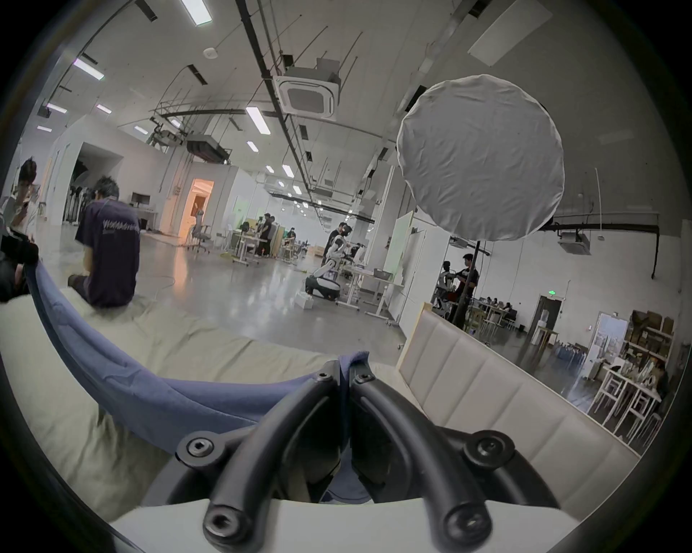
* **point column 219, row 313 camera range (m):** 2.02
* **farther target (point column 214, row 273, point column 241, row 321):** point column 214, row 273
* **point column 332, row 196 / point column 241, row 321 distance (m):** 5.05
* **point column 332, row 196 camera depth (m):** 6.06
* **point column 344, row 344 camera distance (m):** 2.32
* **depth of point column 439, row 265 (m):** 2.68
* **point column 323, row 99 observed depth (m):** 2.35
